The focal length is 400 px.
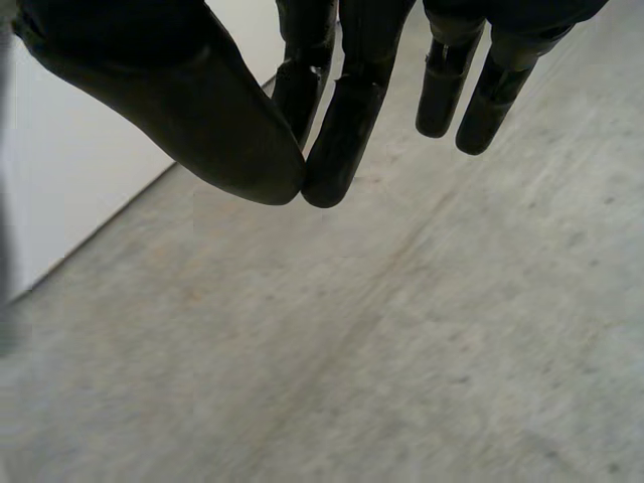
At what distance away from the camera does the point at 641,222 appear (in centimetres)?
60.7

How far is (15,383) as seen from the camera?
0.718 metres

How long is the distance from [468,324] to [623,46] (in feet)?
2.268

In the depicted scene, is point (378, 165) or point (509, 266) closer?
point (509, 266)

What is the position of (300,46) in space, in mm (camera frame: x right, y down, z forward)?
(-6, -65, 134)

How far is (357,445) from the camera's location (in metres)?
0.535

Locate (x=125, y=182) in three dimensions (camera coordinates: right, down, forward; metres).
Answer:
(-0.410, -0.118, 0.837)

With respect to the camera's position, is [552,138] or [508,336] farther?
[552,138]

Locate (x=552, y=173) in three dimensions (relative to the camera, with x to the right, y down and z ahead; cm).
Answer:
(41.0, -11.3, 68.9)

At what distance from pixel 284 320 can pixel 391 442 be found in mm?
245

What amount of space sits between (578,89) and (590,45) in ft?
0.445

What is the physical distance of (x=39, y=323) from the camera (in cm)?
78.0

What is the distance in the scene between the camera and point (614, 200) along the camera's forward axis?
0.636 metres

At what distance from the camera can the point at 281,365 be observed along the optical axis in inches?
24.36

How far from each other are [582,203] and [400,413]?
1.472ft

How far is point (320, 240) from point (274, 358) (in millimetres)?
223

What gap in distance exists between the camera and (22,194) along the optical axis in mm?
714

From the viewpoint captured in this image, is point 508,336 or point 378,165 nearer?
point 508,336

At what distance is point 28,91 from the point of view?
2.048 feet

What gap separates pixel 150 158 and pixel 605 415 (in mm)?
889

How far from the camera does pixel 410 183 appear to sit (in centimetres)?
74.9
